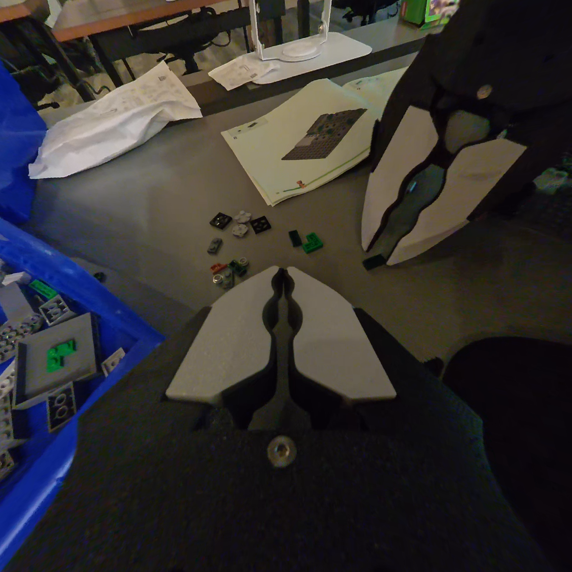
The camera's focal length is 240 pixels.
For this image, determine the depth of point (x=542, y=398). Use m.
It's about 0.12 meters away.
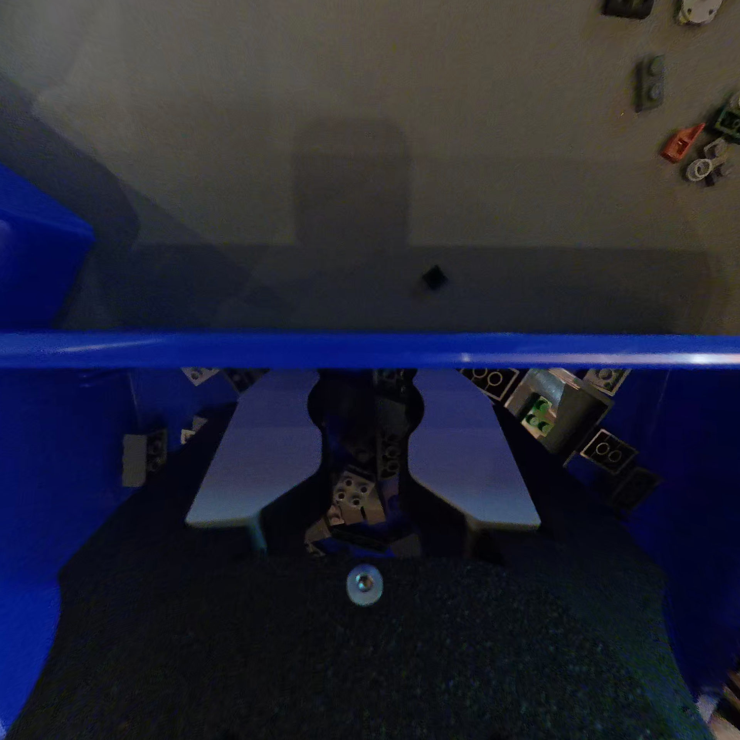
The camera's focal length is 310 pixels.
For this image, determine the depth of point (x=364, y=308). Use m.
It's about 0.14 meters away.
